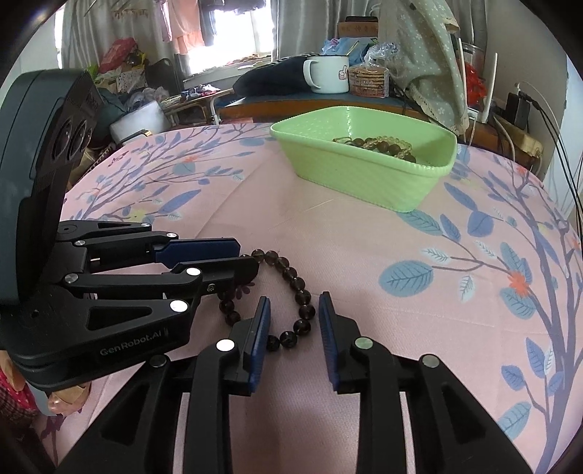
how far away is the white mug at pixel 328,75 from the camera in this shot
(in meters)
0.332 meters
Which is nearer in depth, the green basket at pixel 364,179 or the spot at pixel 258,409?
The spot at pixel 258,409
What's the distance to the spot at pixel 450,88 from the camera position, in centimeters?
21.7 centimeters
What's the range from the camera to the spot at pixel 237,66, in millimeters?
1369 millimeters
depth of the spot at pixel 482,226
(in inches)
6.0 inches
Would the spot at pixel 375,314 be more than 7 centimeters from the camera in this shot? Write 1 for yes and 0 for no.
1
